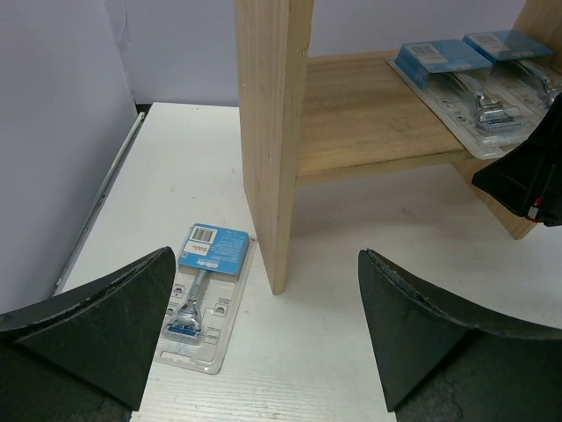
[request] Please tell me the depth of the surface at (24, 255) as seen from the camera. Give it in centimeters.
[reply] Around 43.8 cm
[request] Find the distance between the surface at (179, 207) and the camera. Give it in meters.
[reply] Around 0.539 m
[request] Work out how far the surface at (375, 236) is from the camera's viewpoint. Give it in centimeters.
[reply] Around 51.8 cm
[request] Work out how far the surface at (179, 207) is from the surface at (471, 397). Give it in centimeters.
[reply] Around 51.4 cm
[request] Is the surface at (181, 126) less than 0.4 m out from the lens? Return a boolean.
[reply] False
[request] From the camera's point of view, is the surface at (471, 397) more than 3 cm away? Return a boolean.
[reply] True
